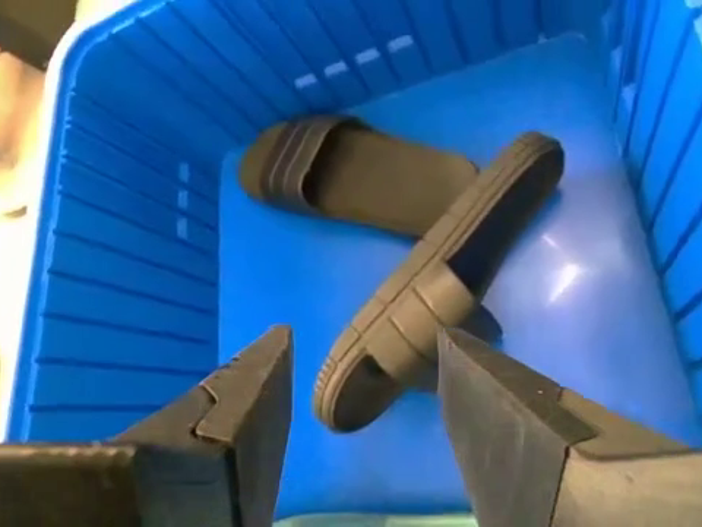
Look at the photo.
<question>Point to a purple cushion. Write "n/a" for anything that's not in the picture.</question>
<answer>n/a</answer>
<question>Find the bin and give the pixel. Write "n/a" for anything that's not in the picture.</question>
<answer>(123, 220)</answer>
